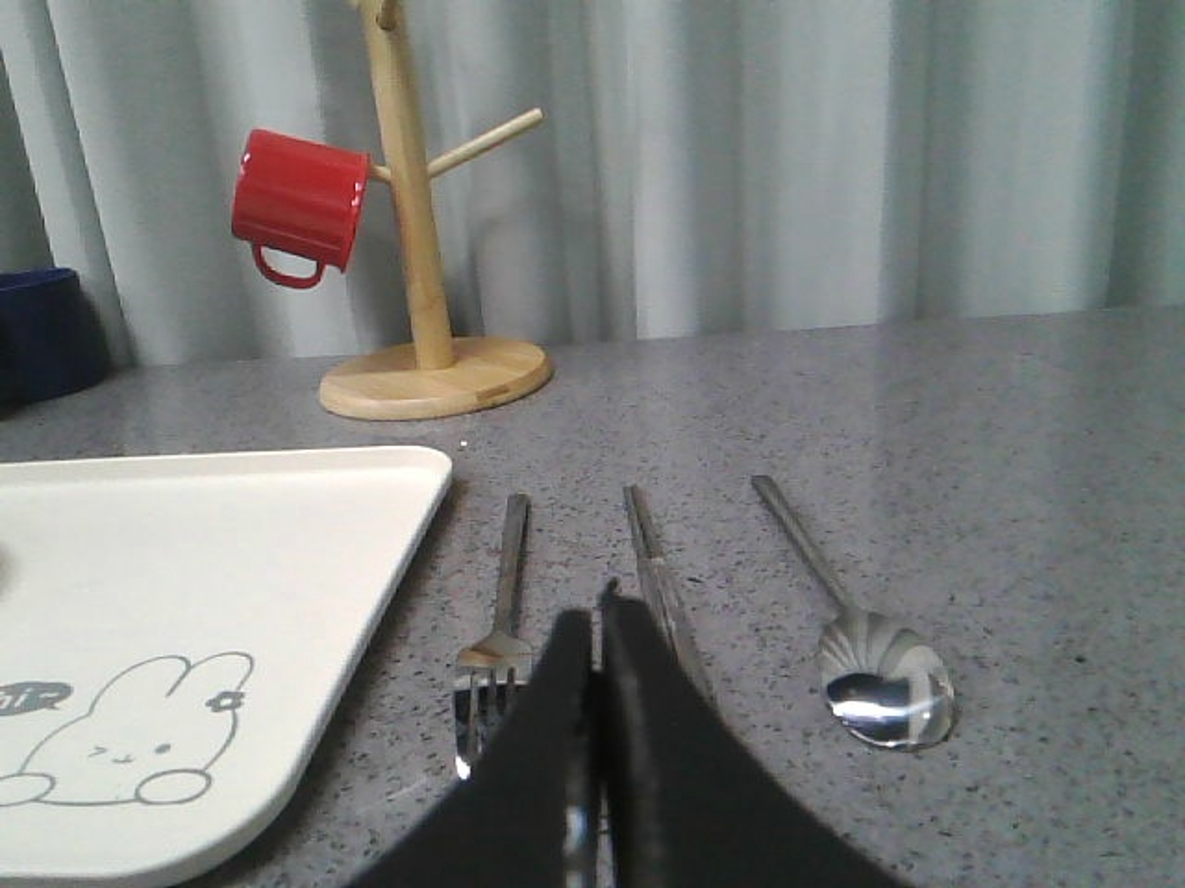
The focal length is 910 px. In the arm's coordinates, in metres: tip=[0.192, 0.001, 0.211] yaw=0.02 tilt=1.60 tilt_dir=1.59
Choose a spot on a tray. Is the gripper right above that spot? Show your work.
Tray: at (195, 600)
Going straight down, the gripper lands: below the picture
Offset right in the picture ~ -0.164 m
Offset up in the picture ~ 0.209 m
Picture right, in the arm's axes = (cos(yaw), sin(yaw)) = (cos(0.02), sin(0.02)) = (1.000, 0.020)
Picture up, in the arm's axes = (-sin(yaw), cos(yaw)) = (-0.020, 1.000)
Move = offset right * picture right + offset up * picture up = -0.164 * (1.000, 0.020) + 0.209 * (-0.020, 1.000) = (-0.168, 0.206) m
Target = tip + move = (0.192, 0.001) + (-0.168, 0.206) = (0.024, 0.207) m
Length of the move = sqrt((-0.168)**2 + 0.206**2) = 0.266 m
Lined up (within 0.02 m)? 0.266 >= 0.02, so no
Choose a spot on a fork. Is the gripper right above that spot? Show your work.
Fork: at (491, 670)
Going straight down, the gripper lands: below the picture
Offset right in the picture ~ -0.039 m
Offset up in the picture ~ 0.124 m
Picture right, in the arm's axes = (cos(yaw), sin(yaw)) = (cos(0.02), sin(0.02)) = (1.000, 0.020)
Picture up, in the arm's axes = (-sin(yaw), cos(yaw)) = (-0.020, 1.000)
Move = offset right * picture right + offset up * picture up = -0.039 * (1.000, 0.020) + 0.124 * (-0.020, 1.000) = (-0.041, 0.123) m
Target = tip + move = (0.192, 0.001) + (-0.041, 0.123) = (0.151, 0.124) m
Length of the move = sqrt((-0.041)**2 + 0.123**2) = 0.130 m
Lined up (within 0.02 m)? 0.130 >= 0.02, so no
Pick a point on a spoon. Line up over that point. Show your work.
Spoon: at (885, 683)
Going straight down, the gripper lands: below the picture
Offset right in the picture ~ 0.075 m
Offset up in the picture ~ 0.132 m
Picture right, in the arm's axes = (cos(yaw), sin(yaw)) = (cos(0.02), sin(0.02)) = (1.000, 0.020)
Picture up, in the arm's axes = (-sin(yaw), cos(yaw)) = (-0.020, 1.000)
Move = offset right * picture right + offset up * picture up = 0.075 * (1.000, 0.020) + 0.132 * (-0.020, 1.000) = (0.072, 0.134) m
Target = tip + move = (0.192, 0.001) + (0.072, 0.134) = (0.264, 0.135) m
Length of the move = sqrt(0.072**2 + 0.134**2) = 0.152 m
Lined up to begin with (within 0.02 m)? 0.152 >= 0.02, so no
